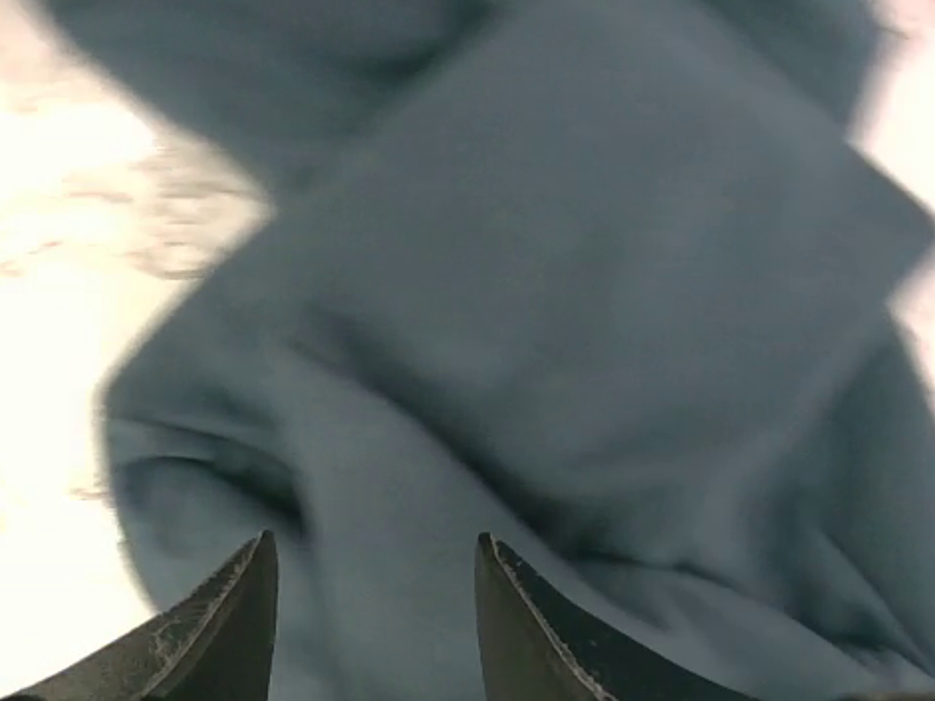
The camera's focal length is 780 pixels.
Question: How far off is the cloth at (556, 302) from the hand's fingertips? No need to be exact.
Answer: ~87 mm

